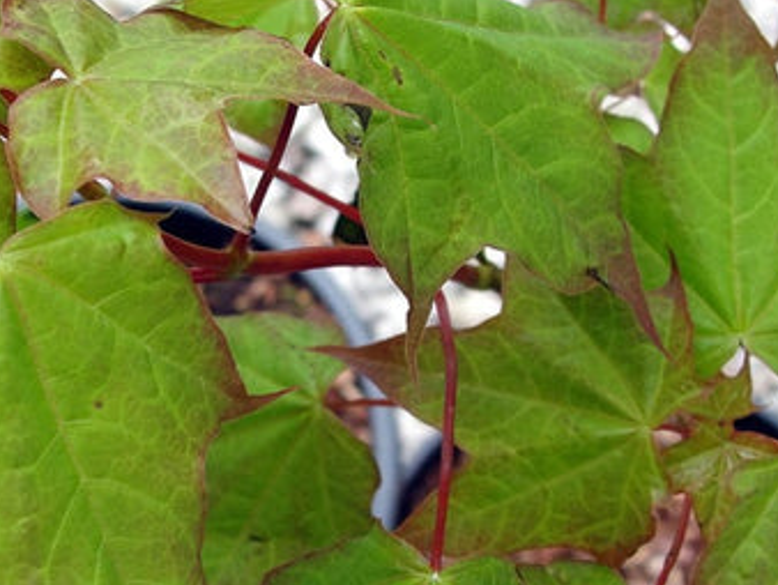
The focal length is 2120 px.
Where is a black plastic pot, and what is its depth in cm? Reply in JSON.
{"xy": [380, 510], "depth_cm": 77.5}
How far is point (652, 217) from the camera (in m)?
0.50
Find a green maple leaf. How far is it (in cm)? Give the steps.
Pixel: (146, 102)
Endpoints: (26, 93), (376, 102)
Size in the image = √((376 - 26)² + (102 - 93)²) = 350 px
Real size ≈ 7.1 cm
Depth = focal length × real size / size in the image = 2120 × 7.1 / 350 = 43.0 cm
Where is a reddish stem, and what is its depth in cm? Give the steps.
Pixel: (445, 431)
Endpoints: (438, 572), (445, 295)
Size in the image = √((445 - 438)² + (572 - 295)²) = 277 px
Real size ≈ 6.2 cm
Depth = focal length × real size / size in the image = 2120 × 6.2 / 277 = 47.5 cm
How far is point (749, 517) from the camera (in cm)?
46.9
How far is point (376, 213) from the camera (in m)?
0.45
